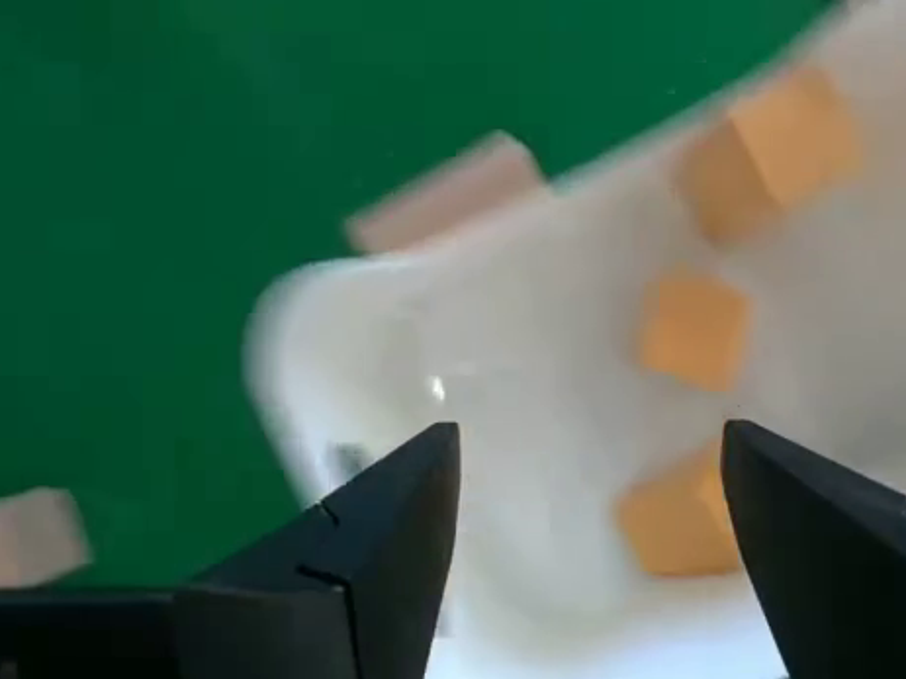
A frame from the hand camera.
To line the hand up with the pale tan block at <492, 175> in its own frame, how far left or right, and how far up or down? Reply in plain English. The alignment correction needed for the pale tan block at <492, 175> in the tool frame is 3.0 cm to the left and 3.4 cm up.
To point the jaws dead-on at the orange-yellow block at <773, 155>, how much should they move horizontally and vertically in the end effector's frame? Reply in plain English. Move 5.0 cm to the right and 4.5 cm up.
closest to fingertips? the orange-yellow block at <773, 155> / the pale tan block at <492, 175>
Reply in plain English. I'd say the orange-yellow block.
